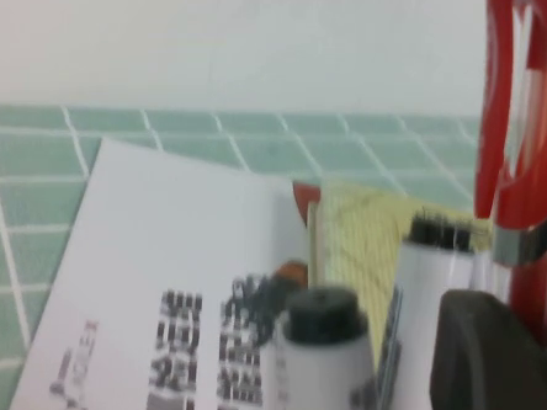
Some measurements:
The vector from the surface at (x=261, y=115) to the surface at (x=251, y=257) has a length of 15.2 centimeters.
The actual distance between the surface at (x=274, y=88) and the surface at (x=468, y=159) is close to 14.0 centimeters.
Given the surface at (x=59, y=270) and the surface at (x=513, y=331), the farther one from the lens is the surface at (x=59, y=270).
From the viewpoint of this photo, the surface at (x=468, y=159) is 50.6 centimeters away.
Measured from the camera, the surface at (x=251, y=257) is 35.9 centimeters away.
